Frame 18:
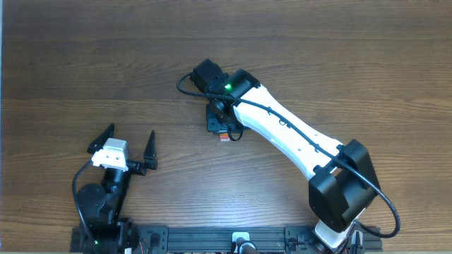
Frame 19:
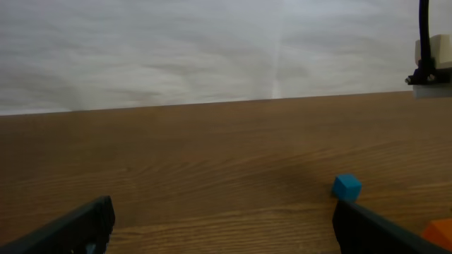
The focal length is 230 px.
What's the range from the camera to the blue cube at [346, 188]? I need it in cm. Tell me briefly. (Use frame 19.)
The depth of the blue cube at [346, 188] is 32.4 centimeters.
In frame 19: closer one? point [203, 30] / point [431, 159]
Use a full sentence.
When point [203, 30] and point [431, 159] are compared by distance to the camera, the closer is point [431, 159].
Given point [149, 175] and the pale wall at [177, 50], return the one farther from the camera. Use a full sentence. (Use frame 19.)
Of point [149, 175] and the pale wall at [177, 50], the more distant from the viewpoint is the pale wall at [177, 50].
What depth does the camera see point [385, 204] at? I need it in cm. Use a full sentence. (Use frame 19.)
The estimated depth of point [385, 204] from the camera is 32.9 centimeters.
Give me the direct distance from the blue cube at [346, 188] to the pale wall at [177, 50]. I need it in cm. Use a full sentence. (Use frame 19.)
Between the blue cube at [346, 188] and the pale wall at [177, 50], the distance is 47.9 centimeters.
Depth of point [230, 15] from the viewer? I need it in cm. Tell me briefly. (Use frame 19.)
The scene depth at point [230, 15] is 55.8 centimeters.
